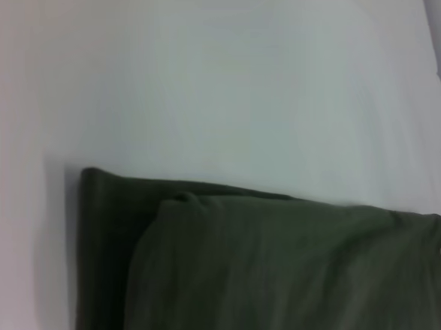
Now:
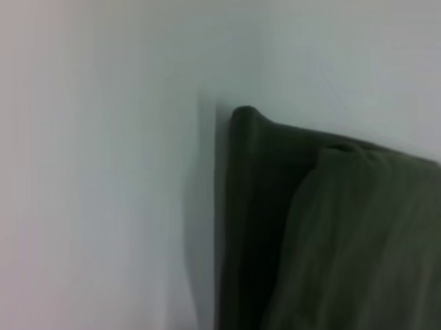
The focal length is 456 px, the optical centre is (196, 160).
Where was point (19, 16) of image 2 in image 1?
out of view
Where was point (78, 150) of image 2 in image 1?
out of view
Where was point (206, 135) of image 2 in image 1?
[57, 194]
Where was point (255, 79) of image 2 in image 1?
[106, 139]
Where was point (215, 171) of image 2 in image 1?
[67, 227]
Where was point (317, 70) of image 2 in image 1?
[168, 126]
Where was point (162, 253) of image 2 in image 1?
[11, 311]
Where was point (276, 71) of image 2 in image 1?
[127, 130]
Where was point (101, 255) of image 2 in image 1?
out of view
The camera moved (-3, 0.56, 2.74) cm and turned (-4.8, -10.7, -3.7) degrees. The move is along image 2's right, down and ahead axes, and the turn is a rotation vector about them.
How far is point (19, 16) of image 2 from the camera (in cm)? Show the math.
Same point in image 1: out of view, so can't triangulate
Estimated depth ~ 16.1 cm
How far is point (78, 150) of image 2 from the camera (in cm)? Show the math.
Same point in image 1: out of view, so can't triangulate
Estimated depth ~ 16.8 cm
